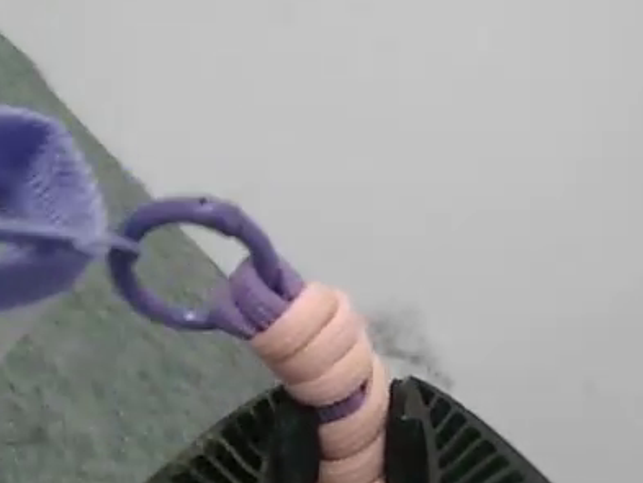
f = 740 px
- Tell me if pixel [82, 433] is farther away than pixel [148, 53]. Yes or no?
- no
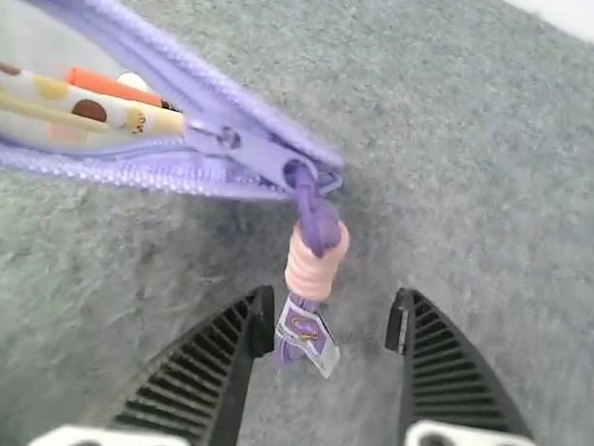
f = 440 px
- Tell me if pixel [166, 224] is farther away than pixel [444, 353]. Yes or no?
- yes
